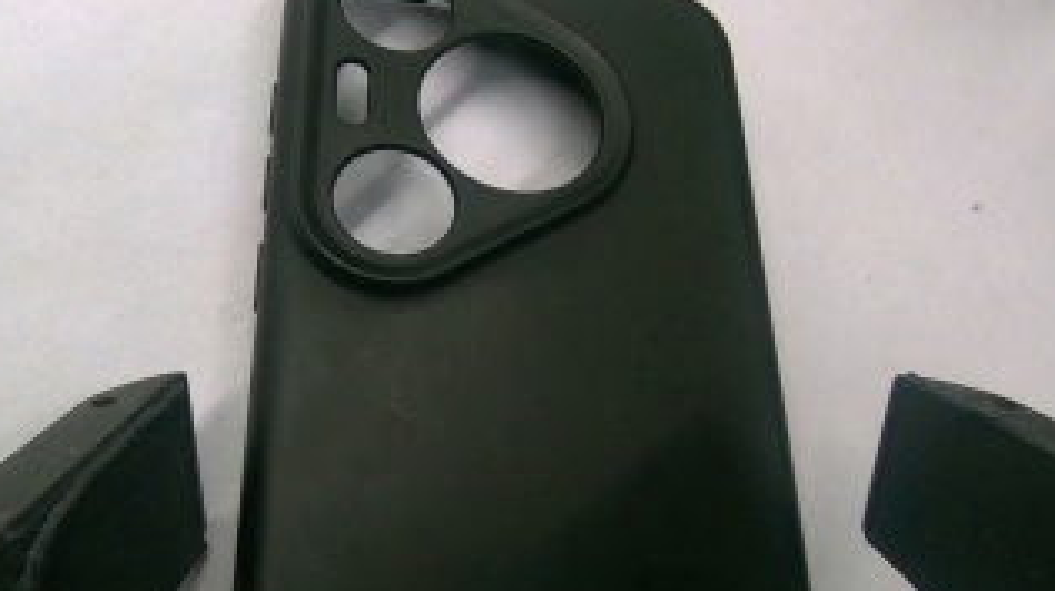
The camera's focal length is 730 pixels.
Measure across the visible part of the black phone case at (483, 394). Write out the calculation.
Actual span ≈ 7.5 cm
Edge pixels: (255, 394), (779, 394)
Span in pixels = 779 - 255 = 524 px
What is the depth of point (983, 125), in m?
0.15
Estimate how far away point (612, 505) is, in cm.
9.7
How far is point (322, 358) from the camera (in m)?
0.10
